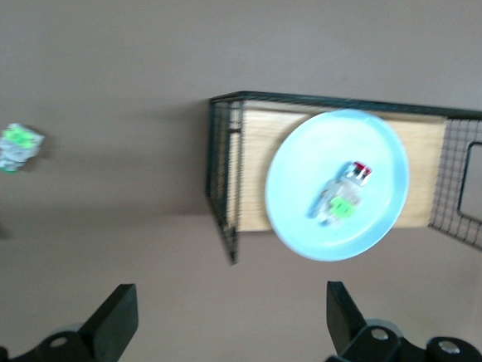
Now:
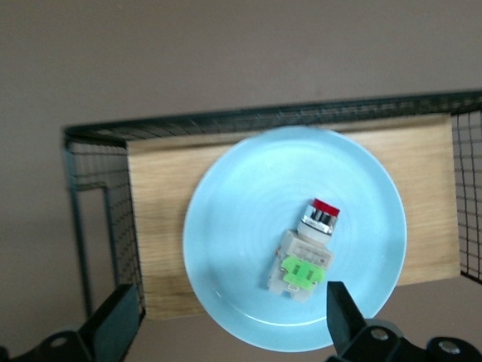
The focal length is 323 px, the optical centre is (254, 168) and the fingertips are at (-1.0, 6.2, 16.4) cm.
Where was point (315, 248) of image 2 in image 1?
[353, 193]
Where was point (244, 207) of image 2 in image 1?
[306, 159]
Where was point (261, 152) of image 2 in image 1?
[326, 123]
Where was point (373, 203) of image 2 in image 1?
[388, 170]
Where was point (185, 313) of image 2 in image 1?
[255, 228]
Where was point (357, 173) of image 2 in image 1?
[383, 148]
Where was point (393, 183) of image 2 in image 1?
[406, 158]
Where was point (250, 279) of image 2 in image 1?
[303, 210]
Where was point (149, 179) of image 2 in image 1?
[246, 130]
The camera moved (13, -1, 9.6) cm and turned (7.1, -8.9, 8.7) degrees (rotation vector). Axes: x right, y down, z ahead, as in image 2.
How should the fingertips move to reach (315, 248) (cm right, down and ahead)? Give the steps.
Match in image 1: (353, 193)
Lens distortion: small
Corrected for the turn = (353, 193) rotated by (-7.1, 8.9, -8.7) degrees = (419, 216)
Parallax in x = 419 - 315 = 104 px
Pixels from centre = 419 - 254 = 165 px
Depth = (focal length * move right - pixels from centre * move ahead) / parallax = (323 * 13 - 165 * 9.6) / 104 = (4199 - 1584) / 104 = 2615 / 104 = 25.1 cm
Right of the camera = (x - centre x) * depth / focal length = (315 - 254) * 25.1 / 323 = 4.7 cm
Down from the camera = (y - centre y) * depth / focal length = (248 - 168) * 25.1 / 323 = 6.2 cm
From the fingertips = (right, down, depth) - fingertips = (4.7, 6.2, 25.1) - (-1.0, 6.2, 16.4) = (5.7, 0.0, 8.7) cm
Between the fingers? no
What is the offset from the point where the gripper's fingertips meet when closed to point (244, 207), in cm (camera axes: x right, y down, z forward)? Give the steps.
Match in image 1: (306, 159)
Lens distortion: small
Corrected for the turn = (306, 159) rotated by (-7.1, 8.9, -8.7) degrees = (360, 187)
Parallax in x = 360 - 244 = 116 px
Pixels from centre = 360 - 254 = 106 px
Depth = (focal length * move right - pixels from centre * move ahead) / parallax = (323 * 13 - 106 * 9.6) / 116 = (4199 - 1017.6) / 116 = 3181.4 / 116 = 27.4 cm
Right of the camera = (x - centre x) * depth / focal length = (244 - 254) * 27.4 / 323 = -0.8 cm
Down from the camera = (y - centre y) * depth / focal length = (207 - 168) * 27.4 / 323 = 3.3 cm
From the fingertips = (right, down, depth) - fingertips = (-0.8, 3.3, 27.4) - (-1.0, 6.2, 16.4) = (0.2, -2.9, 11.0) cm
Between the fingers? no
